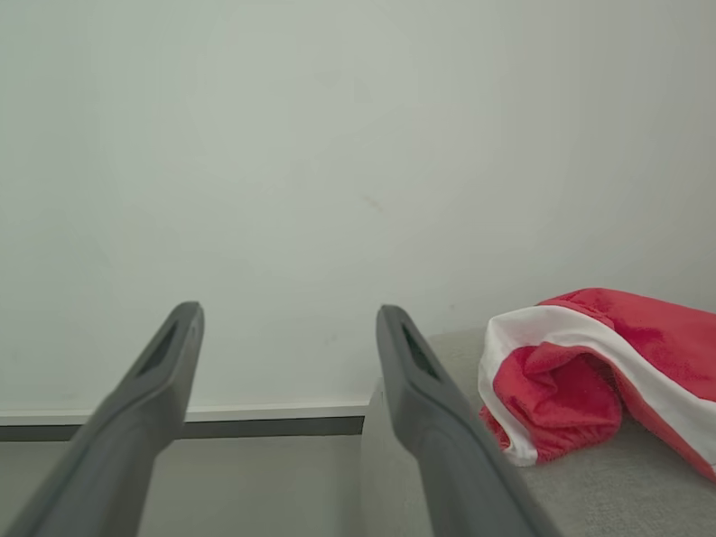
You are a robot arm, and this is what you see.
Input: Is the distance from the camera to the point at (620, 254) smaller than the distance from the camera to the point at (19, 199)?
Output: no
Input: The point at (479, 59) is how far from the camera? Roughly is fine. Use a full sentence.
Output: The camera depth at the point at (479, 59) is 61 centimetres.
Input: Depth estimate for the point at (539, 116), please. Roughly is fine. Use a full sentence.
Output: The camera sees the point at (539, 116) at a depth of 65 centimetres.
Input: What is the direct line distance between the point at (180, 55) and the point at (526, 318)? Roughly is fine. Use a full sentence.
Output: The point at (180, 55) and the point at (526, 318) are 54 centimetres apart.
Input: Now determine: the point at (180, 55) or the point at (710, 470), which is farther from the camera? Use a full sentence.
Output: When the point at (180, 55) and the point at (710, 470) are compared by camera distance, the farther is the point at (180, 55).
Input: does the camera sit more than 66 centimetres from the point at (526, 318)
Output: no
